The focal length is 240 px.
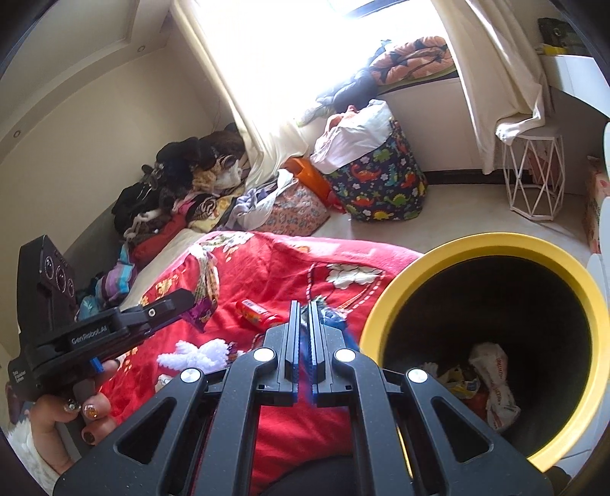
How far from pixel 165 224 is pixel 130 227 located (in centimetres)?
31.5

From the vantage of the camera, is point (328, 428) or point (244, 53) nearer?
point (328, 428)

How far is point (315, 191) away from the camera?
1617 millimetres

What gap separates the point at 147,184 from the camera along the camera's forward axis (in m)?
1.594

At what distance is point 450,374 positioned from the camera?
27.0 centimetres

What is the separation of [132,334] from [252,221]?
4.372 feet

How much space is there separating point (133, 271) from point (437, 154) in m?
1.990

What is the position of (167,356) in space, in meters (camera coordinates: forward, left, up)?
(0.269, 0.194, -0.152)

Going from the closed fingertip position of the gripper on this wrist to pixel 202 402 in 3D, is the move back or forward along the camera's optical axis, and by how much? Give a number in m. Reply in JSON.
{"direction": "back", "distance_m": 0.070}

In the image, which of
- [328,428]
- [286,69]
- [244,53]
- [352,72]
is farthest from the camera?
[286,69]

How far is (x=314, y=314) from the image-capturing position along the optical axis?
0.359ft

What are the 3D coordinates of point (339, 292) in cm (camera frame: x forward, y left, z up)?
(29.9, -4.7, -5.4)

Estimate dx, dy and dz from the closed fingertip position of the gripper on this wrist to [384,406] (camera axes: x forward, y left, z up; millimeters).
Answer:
(-76, -22, -8)

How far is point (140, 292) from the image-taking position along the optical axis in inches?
37.14

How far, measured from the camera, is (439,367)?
0.884 ft

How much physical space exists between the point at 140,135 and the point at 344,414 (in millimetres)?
2855

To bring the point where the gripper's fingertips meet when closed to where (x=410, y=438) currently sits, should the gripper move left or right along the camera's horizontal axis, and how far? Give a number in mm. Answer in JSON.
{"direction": "right", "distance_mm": 32}

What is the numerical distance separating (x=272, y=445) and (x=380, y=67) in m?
1.532

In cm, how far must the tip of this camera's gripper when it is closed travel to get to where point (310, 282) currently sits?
21.6

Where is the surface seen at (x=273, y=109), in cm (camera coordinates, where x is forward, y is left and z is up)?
(151.0, 22.8, 105.2)

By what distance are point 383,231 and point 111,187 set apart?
100.61 inches

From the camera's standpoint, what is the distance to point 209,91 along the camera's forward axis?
6.335 ft

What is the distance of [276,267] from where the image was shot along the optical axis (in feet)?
1.295

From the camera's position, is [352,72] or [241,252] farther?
[352,72]

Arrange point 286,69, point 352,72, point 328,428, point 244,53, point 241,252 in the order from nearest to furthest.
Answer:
1. point 328,428
2. point 241,252
3. point 352,72
4. point 244,53
5. point 286,69

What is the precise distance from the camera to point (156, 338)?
16.06 inches

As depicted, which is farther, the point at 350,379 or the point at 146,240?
the point at 146,240
